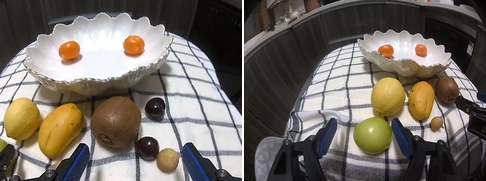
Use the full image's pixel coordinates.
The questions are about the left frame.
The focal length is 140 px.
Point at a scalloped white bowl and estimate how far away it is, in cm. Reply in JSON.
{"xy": [50, 84], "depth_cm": 15.7}
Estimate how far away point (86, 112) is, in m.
0.200
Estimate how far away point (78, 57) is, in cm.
27.6
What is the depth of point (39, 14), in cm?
62.5
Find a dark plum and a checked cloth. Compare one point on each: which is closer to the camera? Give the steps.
Dark plum: pixel (147, 147), depth: about 15.1 cm
Checked cloth: pixel (201, 109), depth: about 21.6 cm
Comparison: 15.1 < 21.6
Answer: dark plum
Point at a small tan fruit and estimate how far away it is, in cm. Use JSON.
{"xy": [167, 161], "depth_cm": 14.1}
